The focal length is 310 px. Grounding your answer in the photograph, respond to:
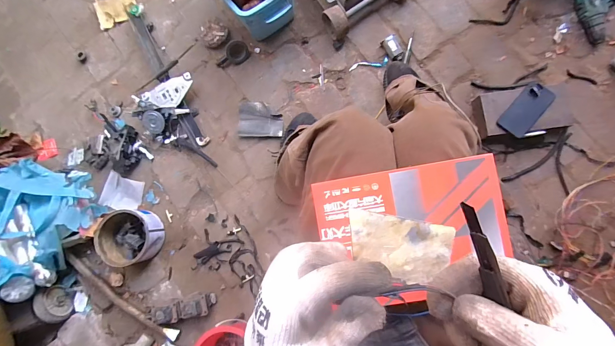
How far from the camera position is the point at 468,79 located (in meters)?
0.856

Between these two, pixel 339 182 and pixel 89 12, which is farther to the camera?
pixel 89 12

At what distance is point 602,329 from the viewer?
0.646 feet

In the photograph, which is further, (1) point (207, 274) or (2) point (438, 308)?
(1) point (207, 274)

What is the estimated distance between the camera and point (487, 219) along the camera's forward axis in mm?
343

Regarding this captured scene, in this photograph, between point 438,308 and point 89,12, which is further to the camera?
point 89,12

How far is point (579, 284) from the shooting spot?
774 mm

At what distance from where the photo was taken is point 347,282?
206 mm

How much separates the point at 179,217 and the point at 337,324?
823mm

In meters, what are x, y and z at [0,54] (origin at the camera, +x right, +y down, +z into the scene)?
(-1.043, -0.404, 1.036)

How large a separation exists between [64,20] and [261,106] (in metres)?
0.752

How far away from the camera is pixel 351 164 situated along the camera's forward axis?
16.07 inches

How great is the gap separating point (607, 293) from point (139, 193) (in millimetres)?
1308

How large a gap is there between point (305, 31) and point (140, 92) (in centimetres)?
54.1

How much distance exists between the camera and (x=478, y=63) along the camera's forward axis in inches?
34.11

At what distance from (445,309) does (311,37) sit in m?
0.881

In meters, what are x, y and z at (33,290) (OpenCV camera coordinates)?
(-0.730, 0.313, 0.813)

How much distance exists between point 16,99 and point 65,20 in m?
0.310

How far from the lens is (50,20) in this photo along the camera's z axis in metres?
1.025

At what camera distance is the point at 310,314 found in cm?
20.3

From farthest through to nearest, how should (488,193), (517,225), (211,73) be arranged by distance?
(211,73), (517,225), (488,193)

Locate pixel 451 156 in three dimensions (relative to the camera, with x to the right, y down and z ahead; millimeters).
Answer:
(189, -21, 399)

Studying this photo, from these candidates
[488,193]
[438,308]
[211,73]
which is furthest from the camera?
[211,73]
